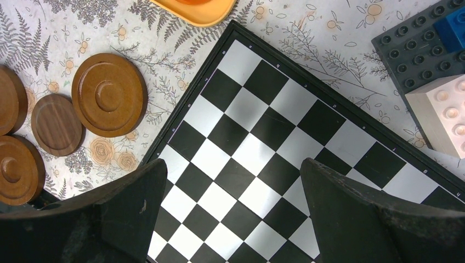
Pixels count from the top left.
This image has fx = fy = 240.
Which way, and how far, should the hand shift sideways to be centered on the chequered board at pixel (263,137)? 32 mm to the right
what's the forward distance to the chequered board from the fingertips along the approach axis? 82 mm
